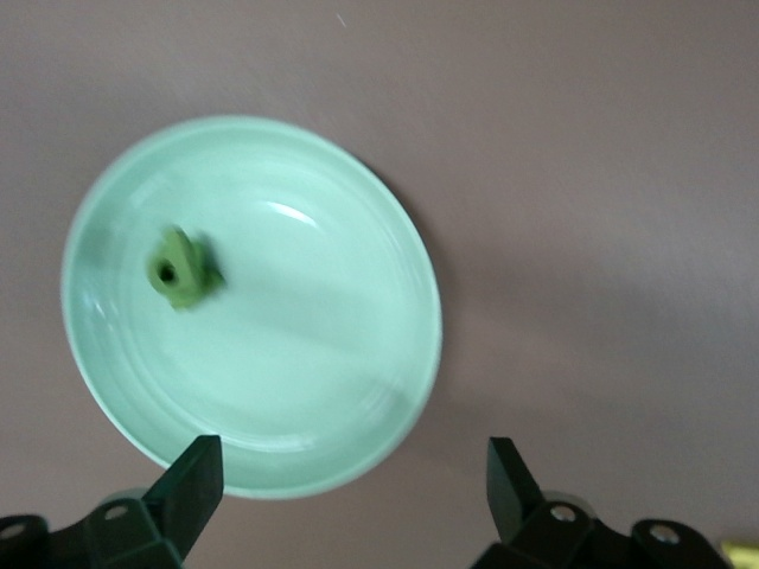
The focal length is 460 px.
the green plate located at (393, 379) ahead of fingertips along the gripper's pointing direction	8.6 cm.
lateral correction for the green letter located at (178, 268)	Left 9.2 cm.
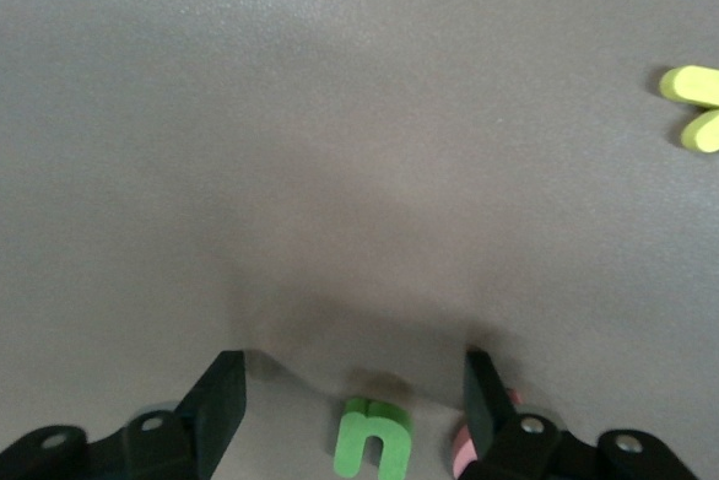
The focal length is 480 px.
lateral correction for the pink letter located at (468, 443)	Right 3.6 cm.
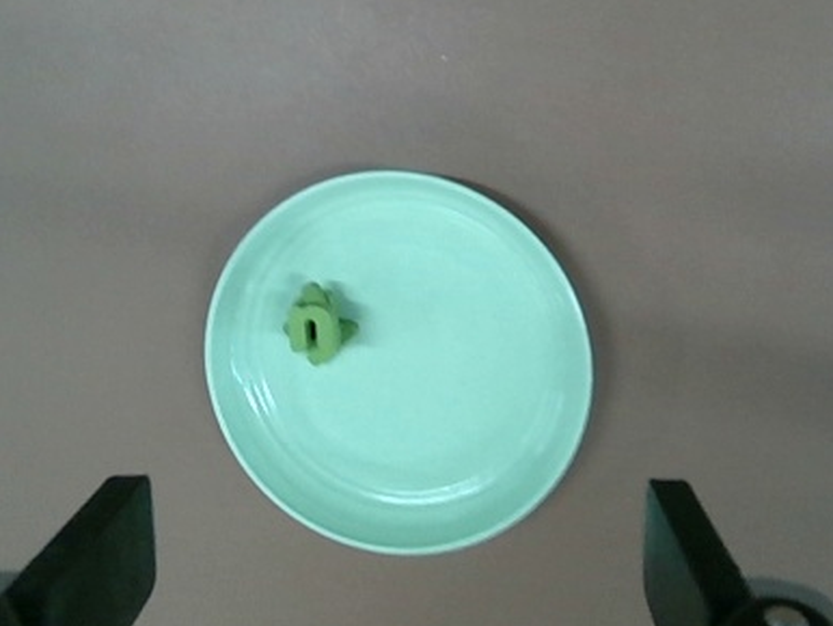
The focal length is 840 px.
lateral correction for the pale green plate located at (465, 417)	Right 1.7 cm.
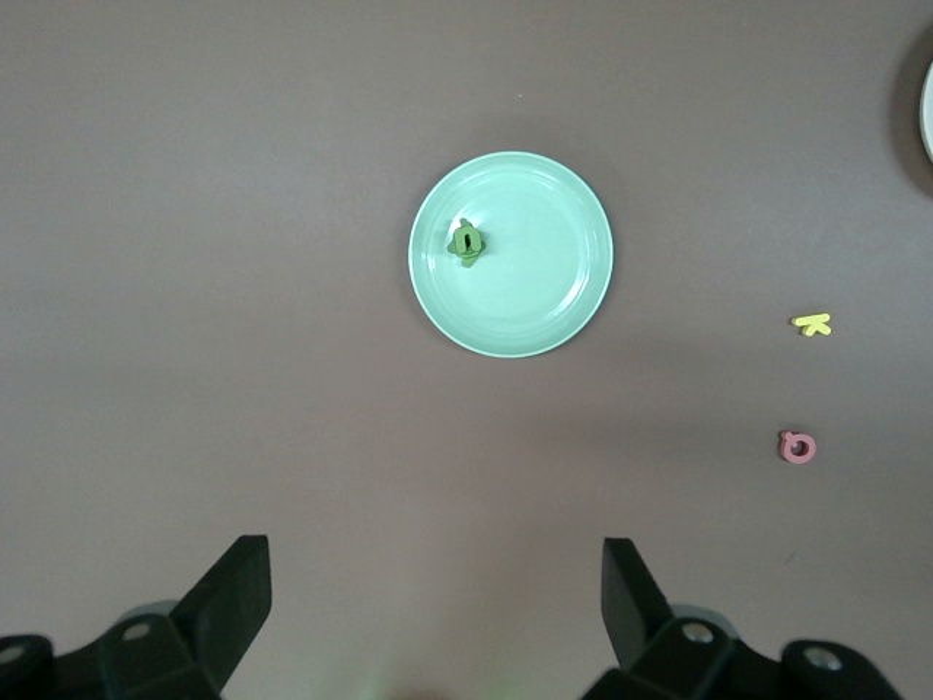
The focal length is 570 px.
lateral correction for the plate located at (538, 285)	Right 7.8 cm.
